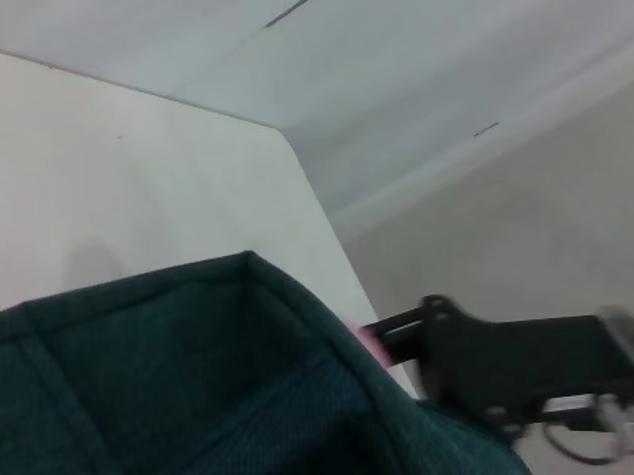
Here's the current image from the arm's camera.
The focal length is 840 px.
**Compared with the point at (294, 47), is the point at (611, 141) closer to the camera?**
No

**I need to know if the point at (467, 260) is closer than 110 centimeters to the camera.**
No

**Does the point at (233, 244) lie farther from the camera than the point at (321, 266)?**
No

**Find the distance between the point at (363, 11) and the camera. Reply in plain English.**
Close to 66 centimeters.

